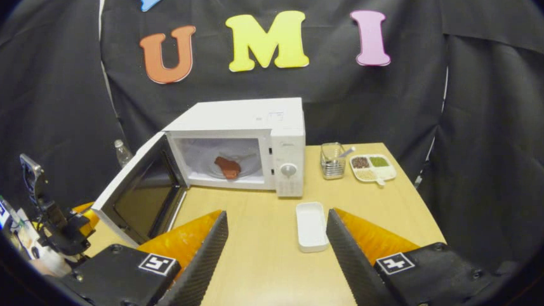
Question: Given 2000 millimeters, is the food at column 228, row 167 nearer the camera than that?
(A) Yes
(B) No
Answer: (A)

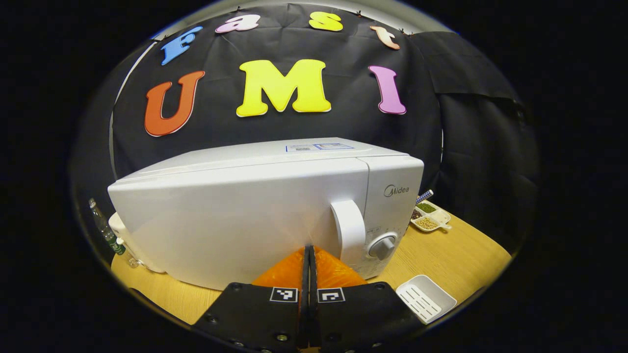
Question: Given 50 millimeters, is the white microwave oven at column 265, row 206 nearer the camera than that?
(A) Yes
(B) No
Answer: (B)

